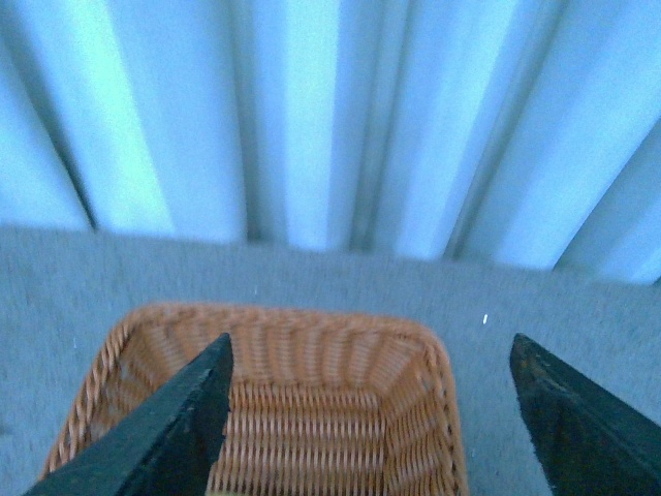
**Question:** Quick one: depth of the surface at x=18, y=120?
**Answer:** Roughly 34.7 cm from the viewpoint.

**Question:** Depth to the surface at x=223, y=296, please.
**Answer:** Its depth is about 40.5 cm.

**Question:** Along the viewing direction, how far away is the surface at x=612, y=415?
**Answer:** It's about 6.9 cm away.

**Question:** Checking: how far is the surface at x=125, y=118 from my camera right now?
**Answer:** Roughly 34.3 cm from the viewpoint.

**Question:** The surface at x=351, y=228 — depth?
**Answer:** That's 44.7 cm.

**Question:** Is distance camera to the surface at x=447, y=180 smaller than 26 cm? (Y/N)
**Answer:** N

